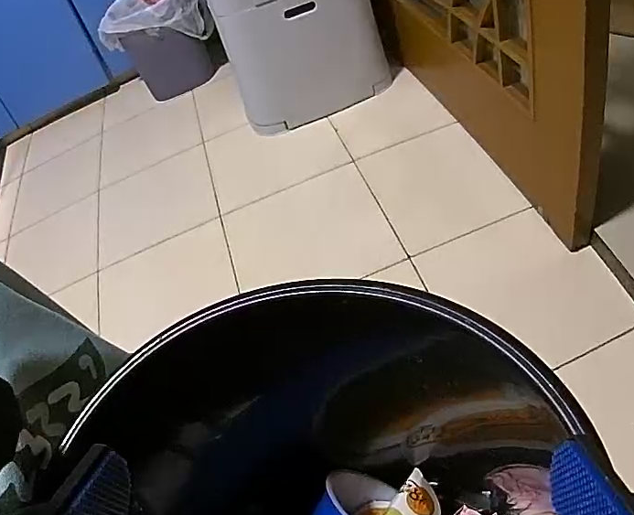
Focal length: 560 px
I want to know how far the point at column 30, row 267 is from the camera. Answer: 49.1in
please estimate depth for the point at column 459, row 134 Answer: 44.4in
Which sits in front relative to the camera, the point at column 170, row 48 or the point at column 234, row 48? Answer: the point at column 234, row 48
which is nearer, the point at column 397, row 50 or the point at column 377, row 211 Answer: the point at column 377, row 211
Any idea how far the point at column 377, row 211 is from the point at column 296, row 219? Answer: 6.3in
